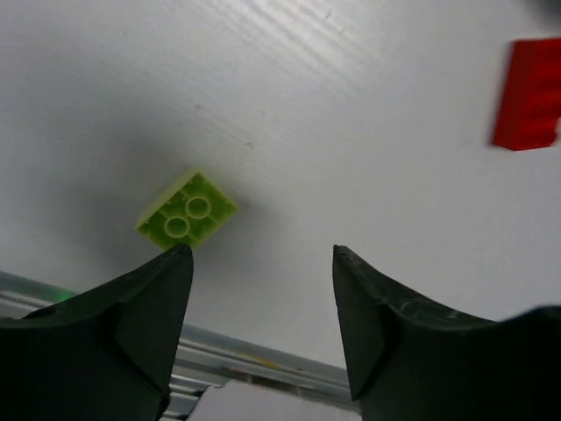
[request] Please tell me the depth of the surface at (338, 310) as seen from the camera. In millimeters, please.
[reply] Estimated at 135 mm.
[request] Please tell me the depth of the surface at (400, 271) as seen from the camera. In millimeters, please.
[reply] Estimated at 261 mm.
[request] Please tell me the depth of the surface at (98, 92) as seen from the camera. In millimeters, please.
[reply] Estimated at 169 mm.
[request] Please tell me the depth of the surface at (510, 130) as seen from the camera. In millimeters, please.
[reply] Estimated at 212 mm.
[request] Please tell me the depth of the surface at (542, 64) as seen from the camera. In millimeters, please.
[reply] Estimated at 192 mm.
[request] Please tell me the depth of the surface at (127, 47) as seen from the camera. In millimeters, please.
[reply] Estimated at 164 mm.
